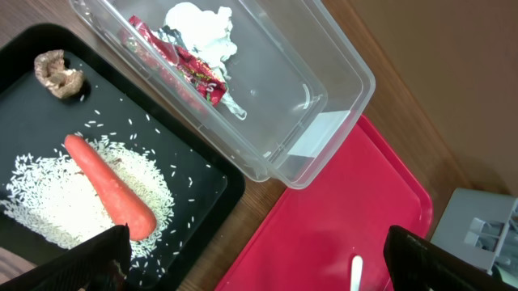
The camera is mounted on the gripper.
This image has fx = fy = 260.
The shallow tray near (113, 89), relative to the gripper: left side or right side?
left
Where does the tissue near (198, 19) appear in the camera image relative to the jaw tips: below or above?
Above
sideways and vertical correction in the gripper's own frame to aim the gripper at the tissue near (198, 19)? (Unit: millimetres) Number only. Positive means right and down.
-73, -71
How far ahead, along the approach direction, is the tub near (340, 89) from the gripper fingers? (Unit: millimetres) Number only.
300
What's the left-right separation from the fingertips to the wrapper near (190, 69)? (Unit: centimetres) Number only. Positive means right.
-8
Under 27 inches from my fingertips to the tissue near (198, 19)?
Yes
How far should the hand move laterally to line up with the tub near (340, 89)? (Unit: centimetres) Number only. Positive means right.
+11
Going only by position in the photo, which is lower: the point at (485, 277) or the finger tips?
The point at (485, 277)
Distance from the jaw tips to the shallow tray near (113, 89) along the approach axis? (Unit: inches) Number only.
9
